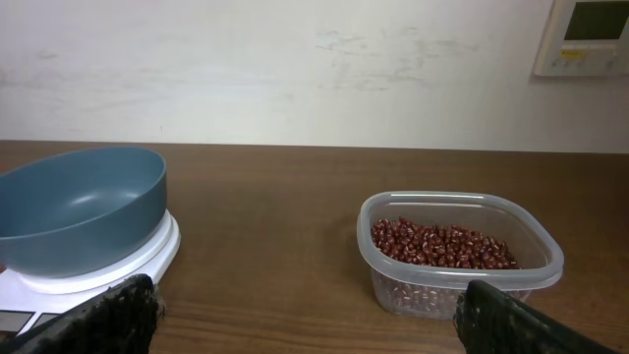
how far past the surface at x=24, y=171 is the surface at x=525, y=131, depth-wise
~0.254 m
